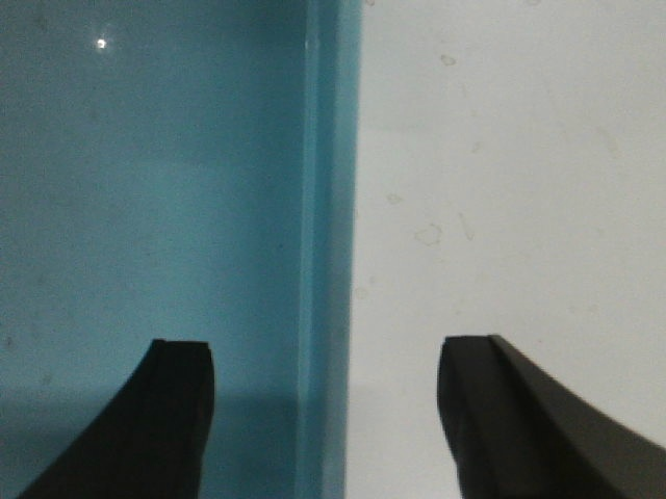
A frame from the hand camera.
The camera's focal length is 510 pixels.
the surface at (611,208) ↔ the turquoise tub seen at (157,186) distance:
0.180 meters
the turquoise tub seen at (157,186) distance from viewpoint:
0.189 meters
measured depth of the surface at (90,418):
0.192 meters
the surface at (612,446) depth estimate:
0.072 meters
